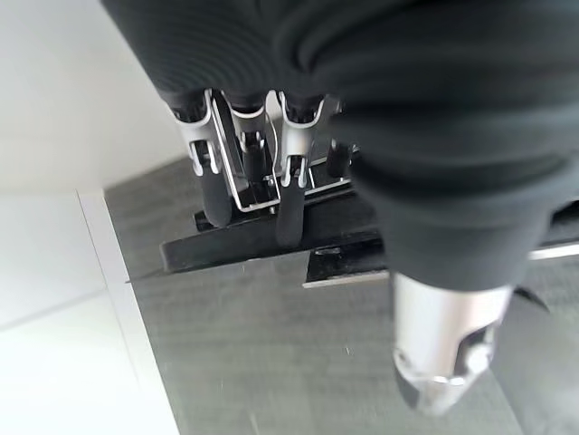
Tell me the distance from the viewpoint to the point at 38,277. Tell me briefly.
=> About 31.4 inches.
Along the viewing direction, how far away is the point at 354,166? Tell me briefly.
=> Estimated at 2.9 inches.
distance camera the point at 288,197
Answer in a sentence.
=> I'd say 5.8 inches.
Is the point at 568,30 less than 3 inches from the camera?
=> Yes.
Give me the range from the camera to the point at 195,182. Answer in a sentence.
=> It's 34.4 inches away.
